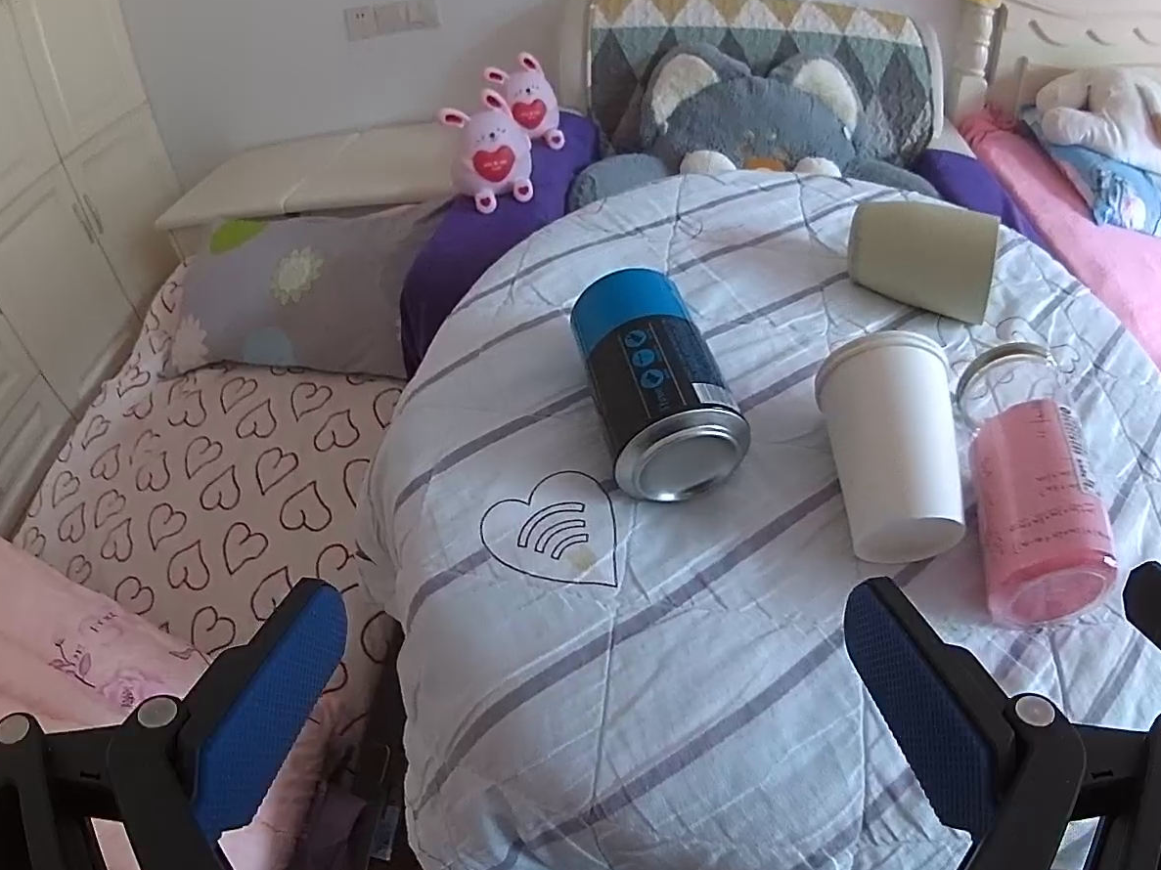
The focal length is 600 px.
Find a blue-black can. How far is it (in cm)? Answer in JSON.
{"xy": [678, 430], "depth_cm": 25.6}
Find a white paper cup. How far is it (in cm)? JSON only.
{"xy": [884, 399], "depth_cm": 25.5}
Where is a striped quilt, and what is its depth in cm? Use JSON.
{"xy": [645, 725], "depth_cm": 21.9}
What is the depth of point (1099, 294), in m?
0.635
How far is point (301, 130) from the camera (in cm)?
143.8
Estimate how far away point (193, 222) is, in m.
1.223
